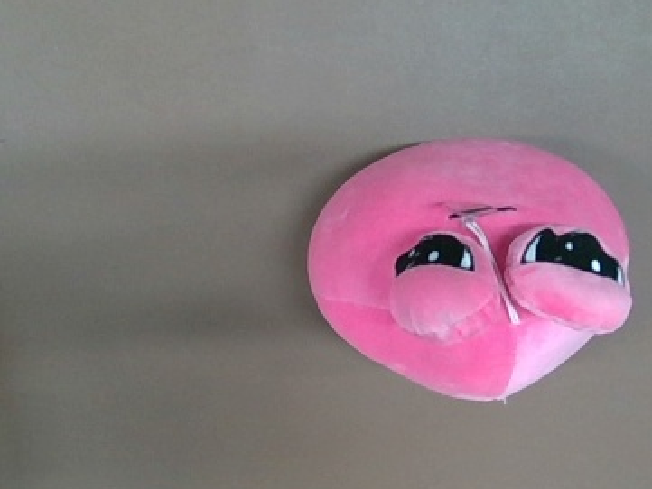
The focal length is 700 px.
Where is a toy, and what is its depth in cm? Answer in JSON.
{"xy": [468, 257], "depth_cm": 31.0}
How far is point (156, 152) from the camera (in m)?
0.47
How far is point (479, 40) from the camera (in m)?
0.44
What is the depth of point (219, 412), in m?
0.53
